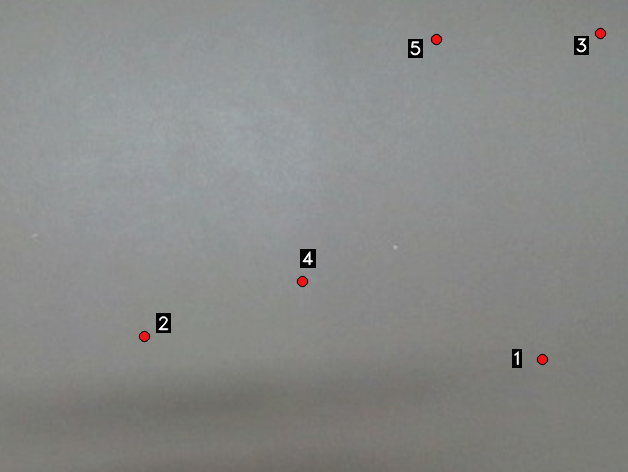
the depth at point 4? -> ~22.7 in
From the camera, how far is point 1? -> ~23.6 in
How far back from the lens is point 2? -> ~22.0 in
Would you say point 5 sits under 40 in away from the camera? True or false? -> true
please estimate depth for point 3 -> ~24.0 in
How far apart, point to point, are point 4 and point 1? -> ~7.8 in
